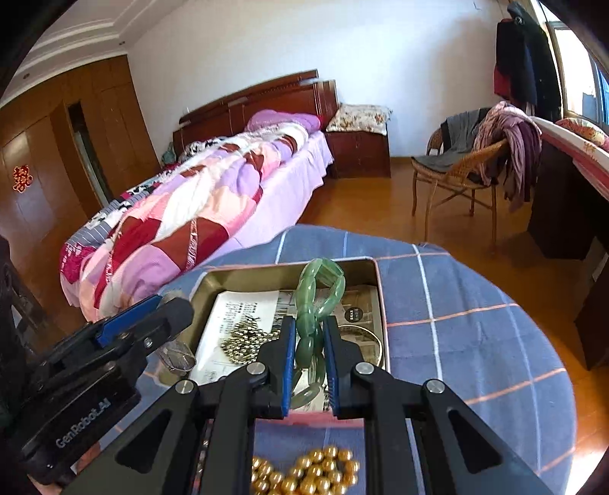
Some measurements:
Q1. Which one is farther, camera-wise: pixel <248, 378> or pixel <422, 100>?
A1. pixel <422, 100>

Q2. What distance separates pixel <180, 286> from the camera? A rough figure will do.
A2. approx. 310 mm

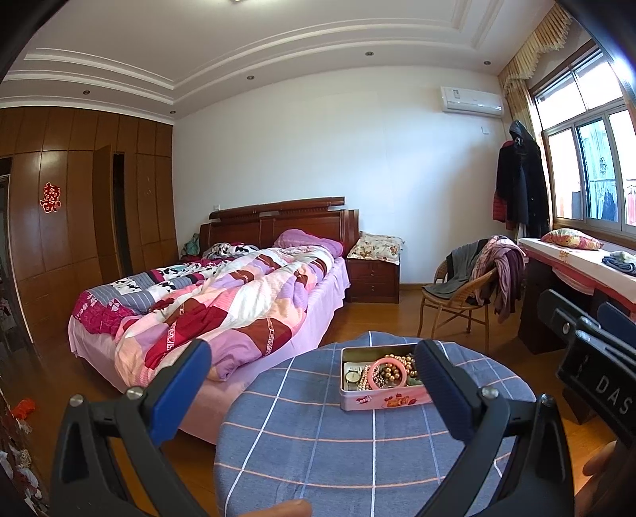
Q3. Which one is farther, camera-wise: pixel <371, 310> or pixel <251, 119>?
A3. pixel <251, 119>

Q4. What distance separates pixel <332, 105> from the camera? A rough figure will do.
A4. approx. 2365 mm

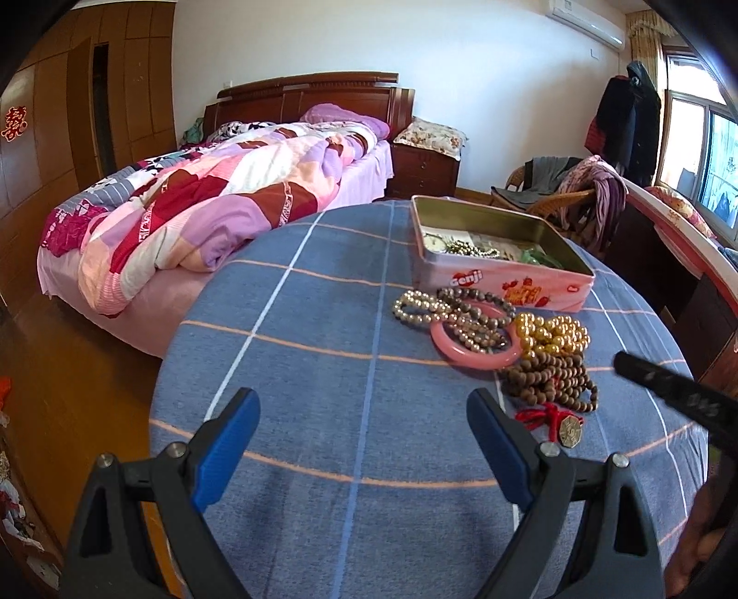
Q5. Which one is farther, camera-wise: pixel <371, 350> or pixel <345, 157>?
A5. pixel <345, 157>

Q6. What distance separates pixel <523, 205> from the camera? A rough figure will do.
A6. approx. 1071 mm

